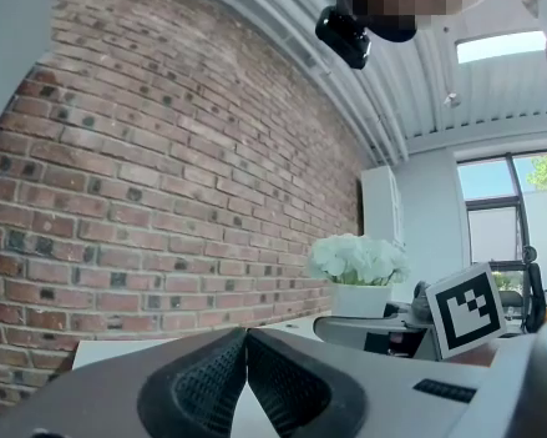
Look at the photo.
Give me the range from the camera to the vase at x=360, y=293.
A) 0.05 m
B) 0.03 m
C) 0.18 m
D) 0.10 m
C
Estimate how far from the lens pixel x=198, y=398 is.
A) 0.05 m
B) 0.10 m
A
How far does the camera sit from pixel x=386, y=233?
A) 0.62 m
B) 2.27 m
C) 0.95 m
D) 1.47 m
D
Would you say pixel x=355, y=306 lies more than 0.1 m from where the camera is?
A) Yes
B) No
A
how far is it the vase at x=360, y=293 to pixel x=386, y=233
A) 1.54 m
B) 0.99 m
A
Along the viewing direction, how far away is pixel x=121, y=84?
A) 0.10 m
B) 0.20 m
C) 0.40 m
C
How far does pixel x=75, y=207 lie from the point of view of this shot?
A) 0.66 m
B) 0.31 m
B
